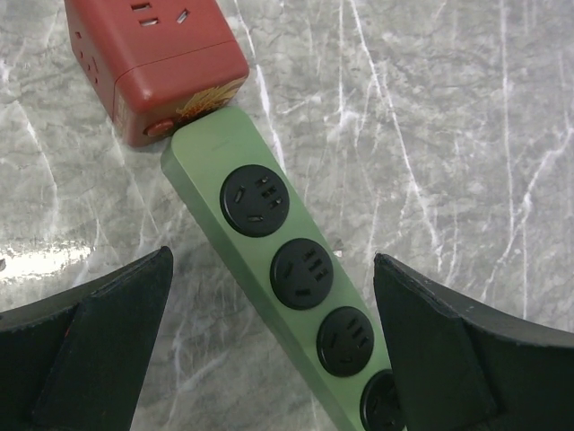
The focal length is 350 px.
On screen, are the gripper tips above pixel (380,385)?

Yes.

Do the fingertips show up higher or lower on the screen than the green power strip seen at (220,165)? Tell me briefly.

The fingertips are lower in the camera image.

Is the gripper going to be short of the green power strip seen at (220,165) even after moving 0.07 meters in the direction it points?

No.

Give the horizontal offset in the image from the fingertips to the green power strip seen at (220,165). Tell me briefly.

Probably 0.026 meters to the left.

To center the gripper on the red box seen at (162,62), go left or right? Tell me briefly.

Left for the red box seen at (162,62).

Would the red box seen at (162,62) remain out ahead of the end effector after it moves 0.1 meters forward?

No.

